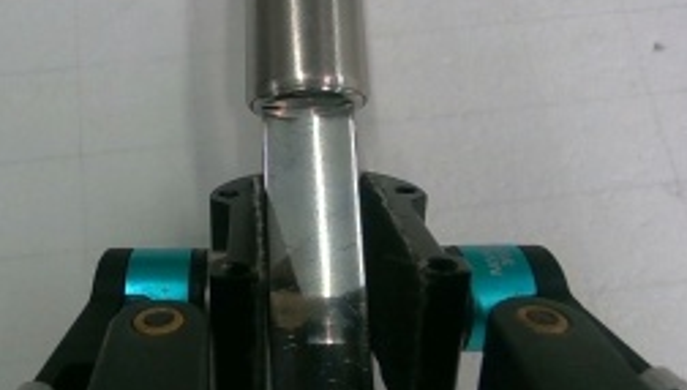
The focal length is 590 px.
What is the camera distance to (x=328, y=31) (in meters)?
0.09

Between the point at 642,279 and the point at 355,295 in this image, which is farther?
the point at 642,279

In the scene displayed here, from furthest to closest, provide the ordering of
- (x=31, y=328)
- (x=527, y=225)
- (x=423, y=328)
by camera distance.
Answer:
(x=527, y=225) → (x=31, y=328) → (x=423, y=328)

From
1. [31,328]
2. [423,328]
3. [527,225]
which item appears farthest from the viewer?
[527,225]

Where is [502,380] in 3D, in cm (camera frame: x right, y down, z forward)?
(1.7, 2.0, 6.6)

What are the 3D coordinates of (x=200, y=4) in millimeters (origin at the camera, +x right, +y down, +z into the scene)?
(-31, -41, 126)

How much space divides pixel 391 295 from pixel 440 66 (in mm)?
65

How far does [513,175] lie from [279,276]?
62mm

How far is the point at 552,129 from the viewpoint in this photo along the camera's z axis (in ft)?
0.43

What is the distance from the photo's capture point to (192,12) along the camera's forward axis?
12.5 cm

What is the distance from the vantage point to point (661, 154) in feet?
0.43

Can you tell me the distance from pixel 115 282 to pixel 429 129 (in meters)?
0.07

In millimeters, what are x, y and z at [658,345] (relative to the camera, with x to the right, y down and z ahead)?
(58, 28, 121)

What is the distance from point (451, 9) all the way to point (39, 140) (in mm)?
92

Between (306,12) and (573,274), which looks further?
(573,274)

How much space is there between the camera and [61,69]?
117 millimetres

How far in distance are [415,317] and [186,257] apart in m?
0.03

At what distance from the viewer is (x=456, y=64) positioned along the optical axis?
0.429 ft

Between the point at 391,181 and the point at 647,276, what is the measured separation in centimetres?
6.2

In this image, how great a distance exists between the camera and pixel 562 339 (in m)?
0.07

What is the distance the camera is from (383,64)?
128mm

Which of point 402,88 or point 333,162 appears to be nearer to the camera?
point 333,162

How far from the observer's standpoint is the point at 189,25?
124 mm
